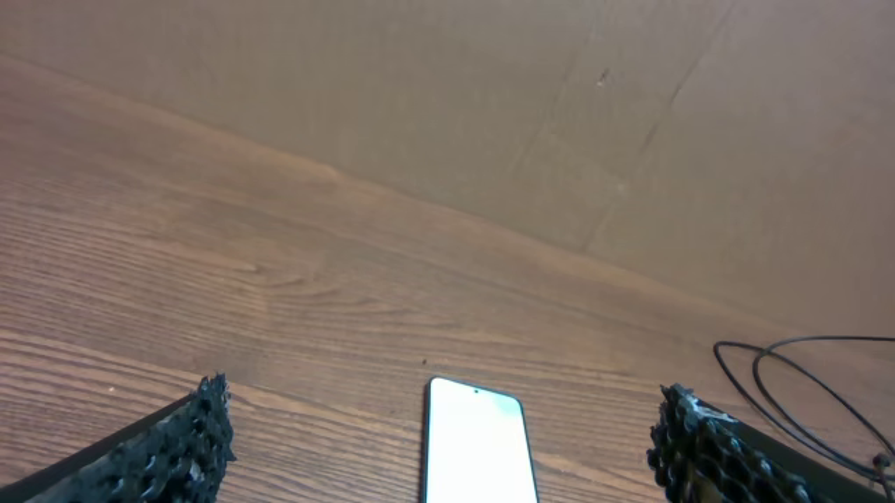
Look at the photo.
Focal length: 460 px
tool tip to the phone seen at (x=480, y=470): 0.217m
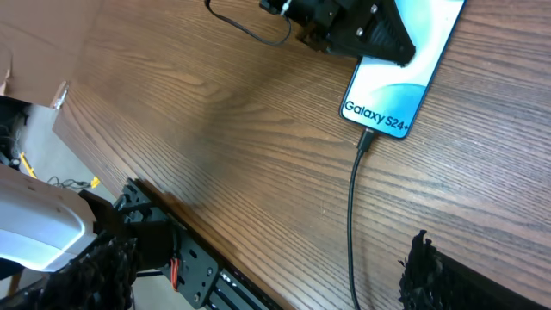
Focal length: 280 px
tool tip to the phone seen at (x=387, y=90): 0.249m
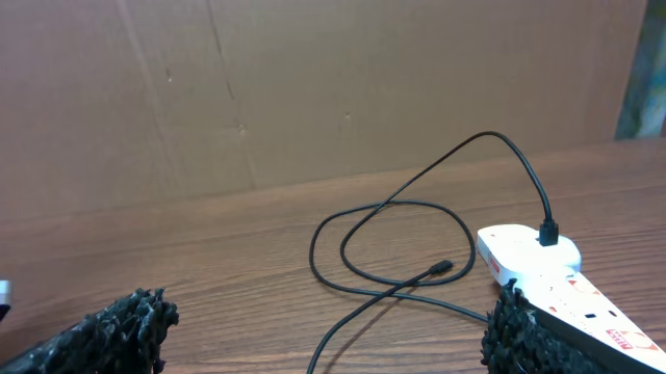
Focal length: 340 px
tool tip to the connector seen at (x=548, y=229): 0.262m
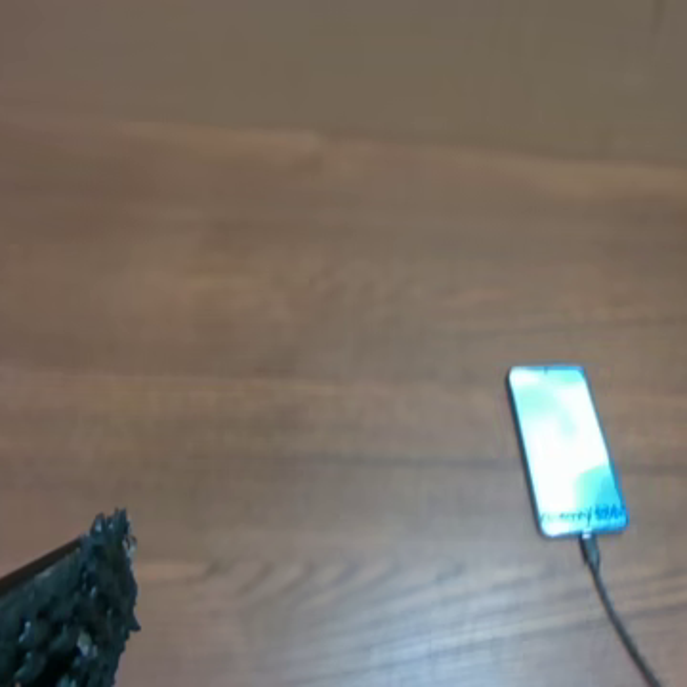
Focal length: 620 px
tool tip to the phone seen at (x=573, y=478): 0.448m
